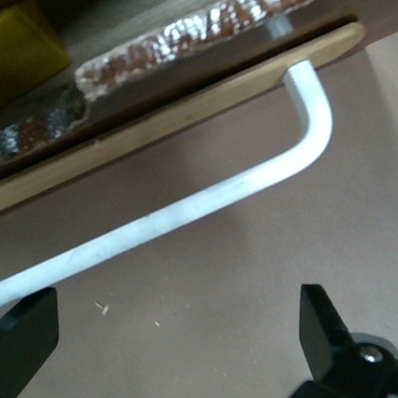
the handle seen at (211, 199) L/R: right
